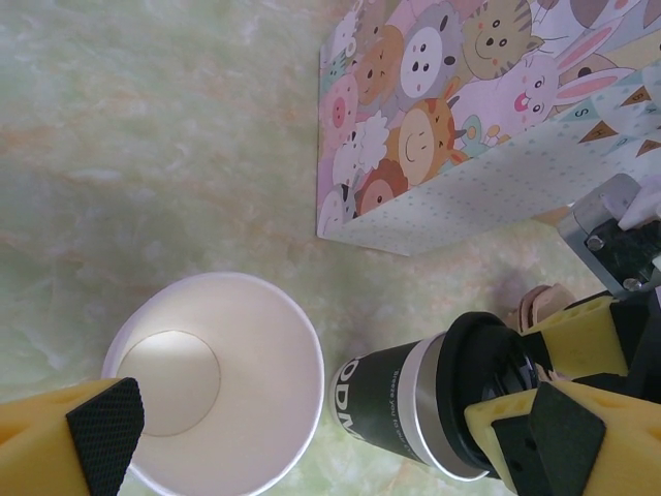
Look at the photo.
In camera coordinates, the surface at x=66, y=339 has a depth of 237mm.
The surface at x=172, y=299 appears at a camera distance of 168mm.
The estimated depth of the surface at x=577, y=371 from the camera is 235mm.
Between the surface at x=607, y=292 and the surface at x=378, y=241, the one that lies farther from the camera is the surface at x=378, y=241.
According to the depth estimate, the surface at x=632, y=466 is 63mm from the camera.
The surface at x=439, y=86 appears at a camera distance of 255mm.
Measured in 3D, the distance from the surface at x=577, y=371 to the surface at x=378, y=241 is 182mm.
